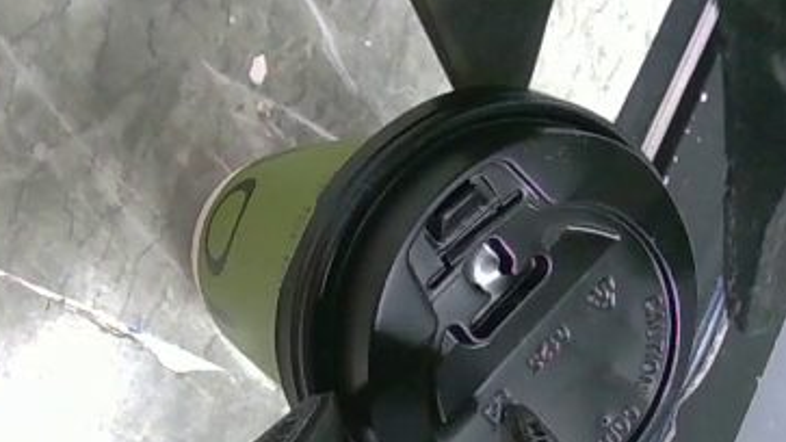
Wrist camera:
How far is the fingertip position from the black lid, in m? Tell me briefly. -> Measured from the fingertips, the black lid is 0.032 m away.
